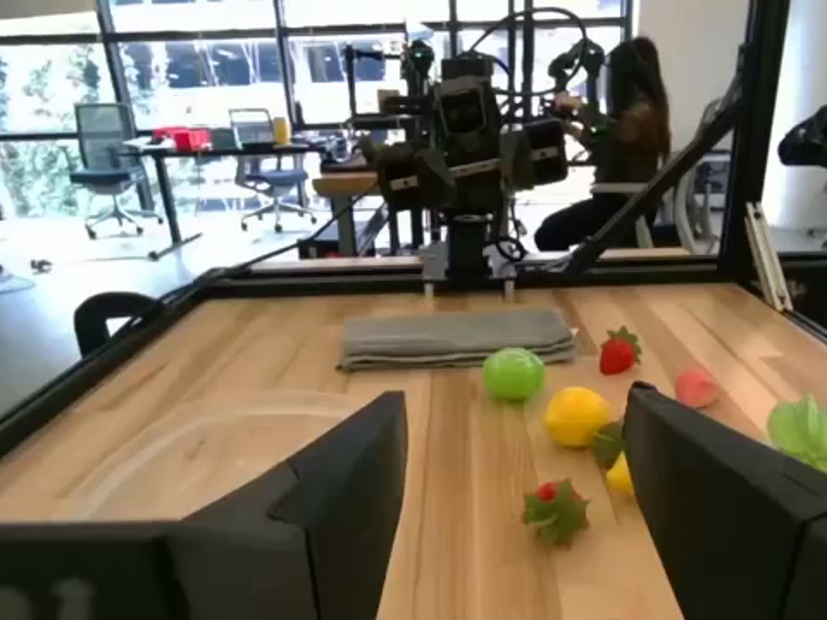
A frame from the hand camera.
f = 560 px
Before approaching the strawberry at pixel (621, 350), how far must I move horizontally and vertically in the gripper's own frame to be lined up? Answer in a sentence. Go 13.6 cm right and 15.0 cm down.
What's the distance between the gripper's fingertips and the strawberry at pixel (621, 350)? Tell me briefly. My estimate: 42.7 cm.
